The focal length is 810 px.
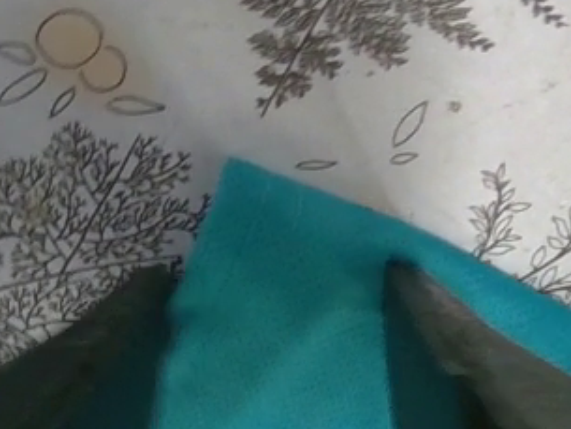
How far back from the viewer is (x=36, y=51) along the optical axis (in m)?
0.136

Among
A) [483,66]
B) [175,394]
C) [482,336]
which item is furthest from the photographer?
[175,394]

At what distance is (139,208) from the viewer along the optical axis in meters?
0.146

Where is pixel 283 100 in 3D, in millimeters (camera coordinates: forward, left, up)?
(139, 0, 20)

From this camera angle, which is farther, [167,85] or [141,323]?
[167,85]

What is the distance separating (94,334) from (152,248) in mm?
45

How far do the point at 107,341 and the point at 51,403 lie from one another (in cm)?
1.9

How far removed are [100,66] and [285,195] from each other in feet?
0.129

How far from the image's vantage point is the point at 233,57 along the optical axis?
0.137 metres

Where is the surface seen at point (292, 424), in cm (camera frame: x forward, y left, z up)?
(16.0, -0.2, -4.1)

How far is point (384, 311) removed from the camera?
0.153 metres

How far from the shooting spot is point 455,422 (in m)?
0.090

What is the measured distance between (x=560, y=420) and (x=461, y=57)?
2.99 inches

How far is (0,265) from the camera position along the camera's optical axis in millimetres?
150

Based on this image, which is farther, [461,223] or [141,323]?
[461,223]

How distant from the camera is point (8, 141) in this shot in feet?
0.464

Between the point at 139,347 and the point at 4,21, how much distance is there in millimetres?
60

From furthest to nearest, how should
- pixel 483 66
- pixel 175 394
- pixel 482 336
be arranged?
1. pixel 175 394
2. pixel 483 66
3. pixel 482 336

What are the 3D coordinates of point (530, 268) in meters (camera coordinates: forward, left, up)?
(0.152, -0.046, -0.010)

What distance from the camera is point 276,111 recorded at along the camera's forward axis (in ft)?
0.460

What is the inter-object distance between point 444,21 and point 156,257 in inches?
2.62

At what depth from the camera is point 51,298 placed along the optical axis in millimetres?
153

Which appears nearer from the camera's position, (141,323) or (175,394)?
(141,323)
